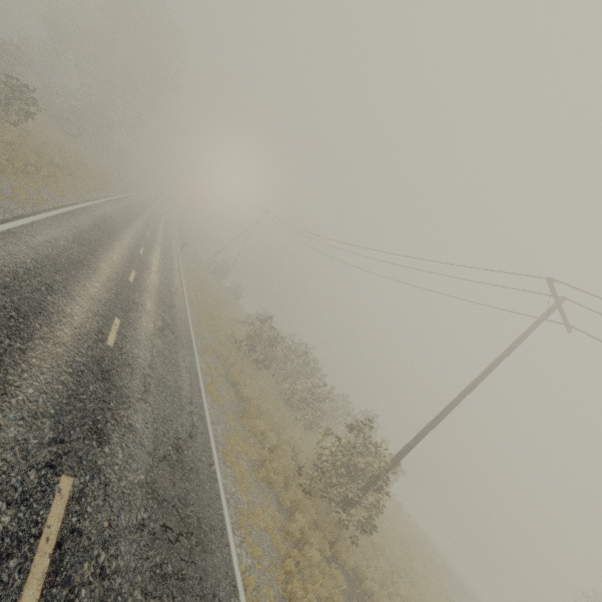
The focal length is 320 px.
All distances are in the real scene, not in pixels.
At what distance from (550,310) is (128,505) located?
1467 centimetres

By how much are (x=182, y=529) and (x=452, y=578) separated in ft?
86.0

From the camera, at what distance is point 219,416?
1106cm

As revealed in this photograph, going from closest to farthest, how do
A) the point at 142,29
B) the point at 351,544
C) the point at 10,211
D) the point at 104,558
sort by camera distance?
the point at 104,558 < the point at 10,211 < the point at 351,544 < the point at 142,29

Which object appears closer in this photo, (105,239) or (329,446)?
(329,446)

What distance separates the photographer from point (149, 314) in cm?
1210

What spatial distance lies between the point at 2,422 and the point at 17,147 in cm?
1534

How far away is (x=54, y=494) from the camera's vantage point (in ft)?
13.8

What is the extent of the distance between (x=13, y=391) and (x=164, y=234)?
103 ft

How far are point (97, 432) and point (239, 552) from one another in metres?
3.85

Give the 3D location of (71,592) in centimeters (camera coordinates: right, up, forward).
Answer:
(-255, -323, 358)

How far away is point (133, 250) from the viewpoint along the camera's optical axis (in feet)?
57.0

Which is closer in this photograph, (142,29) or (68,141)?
(68,141)

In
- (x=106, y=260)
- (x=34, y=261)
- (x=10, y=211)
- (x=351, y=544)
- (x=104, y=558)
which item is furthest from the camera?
(x=106, y=260)

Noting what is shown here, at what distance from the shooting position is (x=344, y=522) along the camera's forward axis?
426 inches

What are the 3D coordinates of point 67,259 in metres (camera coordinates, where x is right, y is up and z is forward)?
(-7.35, 1.29, 9.89)

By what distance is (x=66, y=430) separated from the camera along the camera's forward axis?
5.10 metres

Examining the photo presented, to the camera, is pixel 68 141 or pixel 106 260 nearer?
pixel 106 260

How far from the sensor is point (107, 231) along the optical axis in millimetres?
16133

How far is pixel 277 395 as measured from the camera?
20.2m
